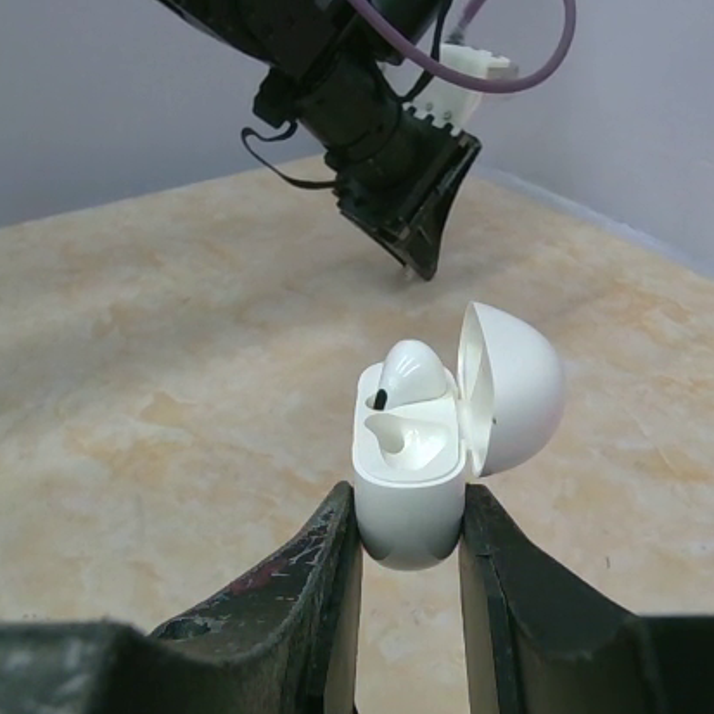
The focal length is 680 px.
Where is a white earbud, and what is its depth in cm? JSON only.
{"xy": [412, 376], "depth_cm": 13.6}
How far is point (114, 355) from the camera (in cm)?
46.1
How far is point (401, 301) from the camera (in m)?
0.543
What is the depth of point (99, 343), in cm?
47.1
